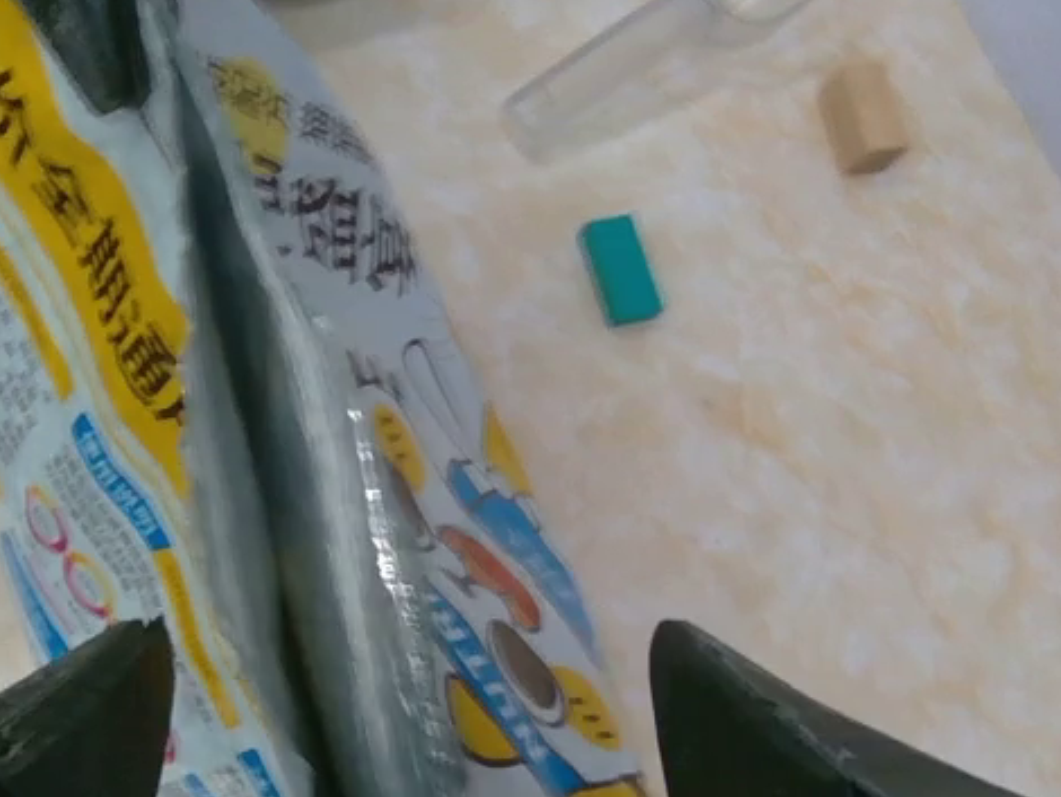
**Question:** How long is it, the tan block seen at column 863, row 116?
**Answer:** 0.057 m.

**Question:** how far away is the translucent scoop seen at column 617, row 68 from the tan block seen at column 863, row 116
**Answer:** 0.126 m.

